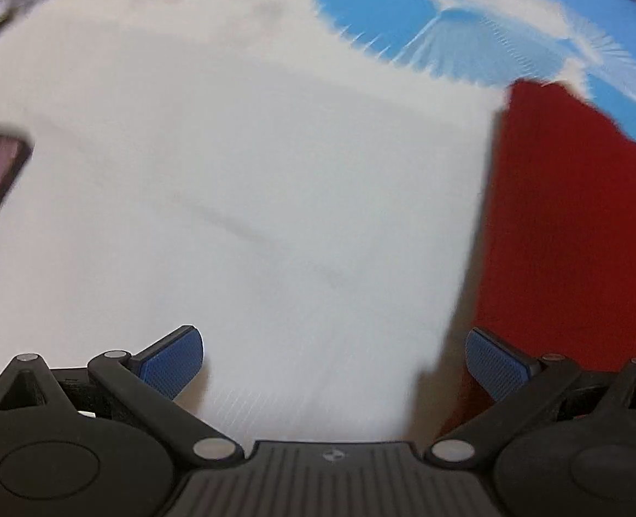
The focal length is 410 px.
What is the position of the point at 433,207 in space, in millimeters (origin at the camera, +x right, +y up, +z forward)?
(70, 30, 239)

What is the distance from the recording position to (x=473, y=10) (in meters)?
0.354

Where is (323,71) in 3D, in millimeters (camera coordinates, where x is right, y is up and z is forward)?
(3, 141, 287)

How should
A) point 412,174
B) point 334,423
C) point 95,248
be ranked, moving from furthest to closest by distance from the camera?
1. point 412,174
2. point 95,248
3. point 334,423

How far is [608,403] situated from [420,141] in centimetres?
22.5

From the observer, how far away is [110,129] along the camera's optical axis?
25.5cm

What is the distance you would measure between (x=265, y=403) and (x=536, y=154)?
220mm

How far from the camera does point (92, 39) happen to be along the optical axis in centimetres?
30.2

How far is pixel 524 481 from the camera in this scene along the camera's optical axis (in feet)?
0.165

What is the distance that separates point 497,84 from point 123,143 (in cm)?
29.7

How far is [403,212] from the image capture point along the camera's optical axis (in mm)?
236

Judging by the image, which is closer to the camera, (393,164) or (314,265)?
(314,265)

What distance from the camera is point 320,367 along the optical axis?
7.69 inches

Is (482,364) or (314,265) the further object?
(314,265)

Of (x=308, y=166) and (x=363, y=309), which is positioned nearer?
(x=363, y=309)

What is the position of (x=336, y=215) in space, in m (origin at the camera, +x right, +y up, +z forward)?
(0.011, 0.024, 0.233)

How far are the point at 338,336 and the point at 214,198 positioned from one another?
0.107 metres

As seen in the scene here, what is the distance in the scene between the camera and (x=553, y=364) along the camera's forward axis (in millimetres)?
90

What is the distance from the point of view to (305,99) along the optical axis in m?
0.273

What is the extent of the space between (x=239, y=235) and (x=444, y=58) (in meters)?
0.233

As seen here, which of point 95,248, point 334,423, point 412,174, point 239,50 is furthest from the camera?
point 239,50

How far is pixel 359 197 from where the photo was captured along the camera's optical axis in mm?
239

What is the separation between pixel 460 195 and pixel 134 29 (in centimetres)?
31.9
